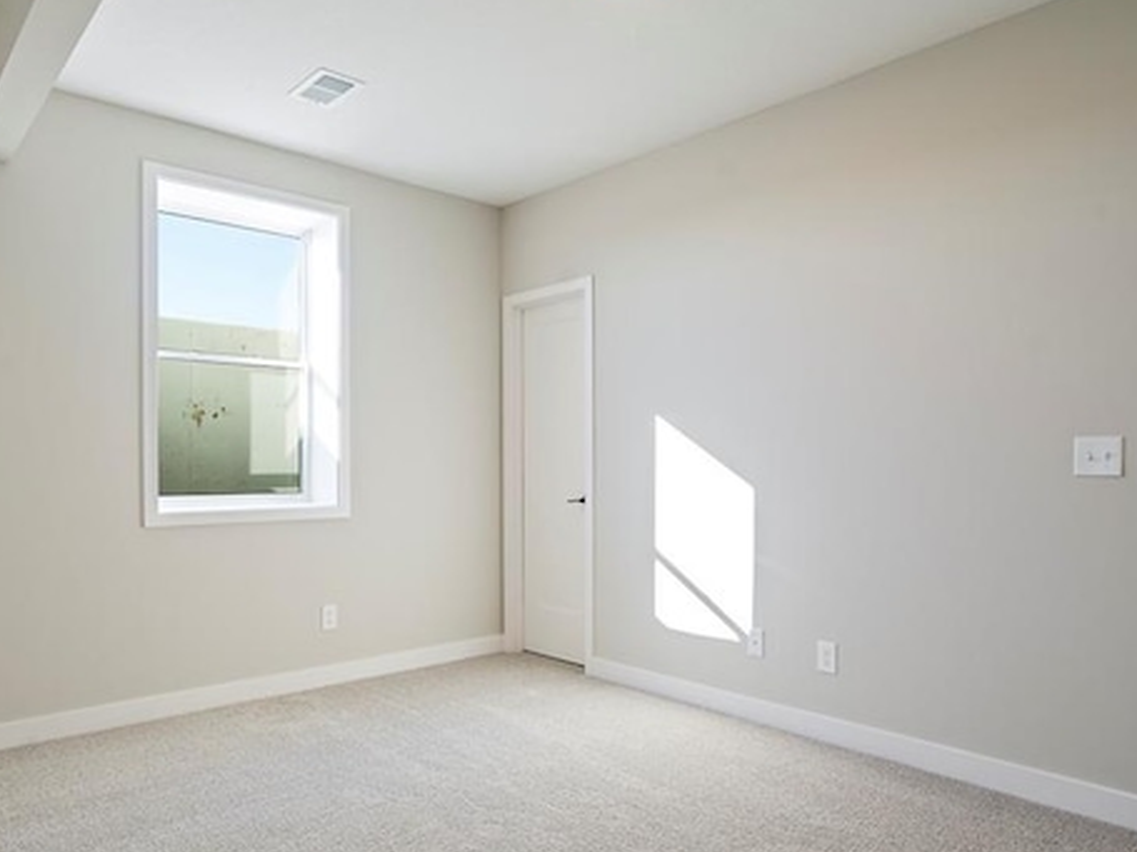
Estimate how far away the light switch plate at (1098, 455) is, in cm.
275.0
